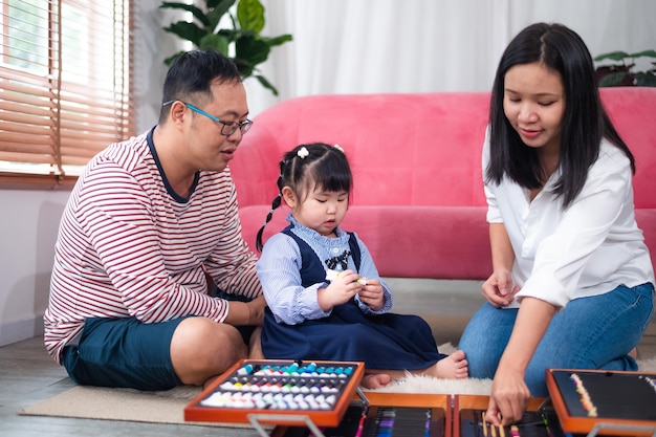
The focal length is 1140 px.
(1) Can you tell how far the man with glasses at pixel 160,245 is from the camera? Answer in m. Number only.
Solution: 2.54
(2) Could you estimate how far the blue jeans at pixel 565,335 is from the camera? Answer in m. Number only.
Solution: 2.31
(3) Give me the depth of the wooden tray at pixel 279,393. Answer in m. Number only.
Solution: 1.97
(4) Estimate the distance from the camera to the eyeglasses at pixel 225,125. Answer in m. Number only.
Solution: 2.48
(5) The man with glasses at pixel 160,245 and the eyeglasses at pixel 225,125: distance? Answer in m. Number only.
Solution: 0.31
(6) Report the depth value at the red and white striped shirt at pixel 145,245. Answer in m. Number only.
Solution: 2.44
